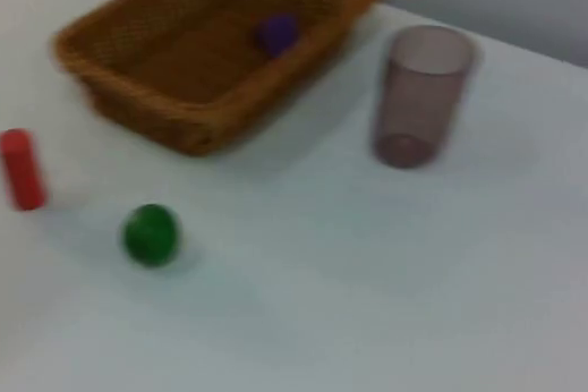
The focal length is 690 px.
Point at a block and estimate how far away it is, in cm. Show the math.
Pixel: (279, 31)
Edge pixels: (257, 45), (297, 25)
Size in the image = sqrt((297 - 257)^2 + (45 - 25)^2) = 45 px
Actual size ≈ 4.3 cm
Distance = focal length * actual size / size in the image = 690 * 4.3 / 45 = 65.9 cm
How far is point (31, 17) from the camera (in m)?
0.75
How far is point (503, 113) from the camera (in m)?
0.63
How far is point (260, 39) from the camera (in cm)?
70.1
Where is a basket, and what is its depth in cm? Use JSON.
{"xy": [181, 112], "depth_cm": 54.4}
